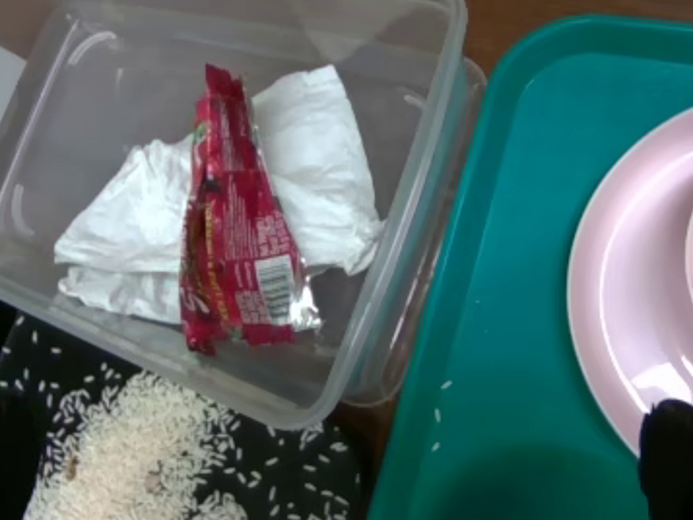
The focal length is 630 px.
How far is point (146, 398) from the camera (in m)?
0.359
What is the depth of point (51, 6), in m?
0.422
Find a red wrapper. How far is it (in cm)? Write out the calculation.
Position in the image: (245, 272)
Endpoints: (233, 77), (244, 341)
Size in the image = √((244 - 233)² + (341 - 77)²) = 264 px
Physical size ≈ 12.6 cm
Distance from the camera = focal length · physical size / size in the image = 630 · 12.6 / 264 = 30.1 cm
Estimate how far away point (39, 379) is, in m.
0.387
